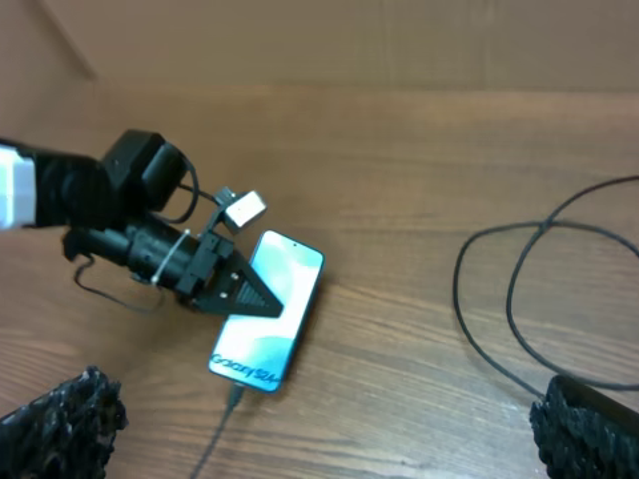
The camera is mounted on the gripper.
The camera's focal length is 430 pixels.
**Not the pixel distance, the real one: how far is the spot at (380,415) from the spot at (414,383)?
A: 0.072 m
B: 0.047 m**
B

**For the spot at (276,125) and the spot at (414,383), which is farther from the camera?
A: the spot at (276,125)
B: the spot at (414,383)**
A

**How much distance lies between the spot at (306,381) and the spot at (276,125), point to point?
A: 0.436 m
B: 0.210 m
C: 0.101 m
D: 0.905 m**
A

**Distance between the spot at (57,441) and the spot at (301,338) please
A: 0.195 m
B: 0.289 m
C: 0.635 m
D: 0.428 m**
D

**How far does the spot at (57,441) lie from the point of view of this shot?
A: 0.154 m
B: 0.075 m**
B

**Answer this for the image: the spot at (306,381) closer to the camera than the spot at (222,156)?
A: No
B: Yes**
B

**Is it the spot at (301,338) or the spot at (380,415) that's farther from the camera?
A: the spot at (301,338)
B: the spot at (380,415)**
A

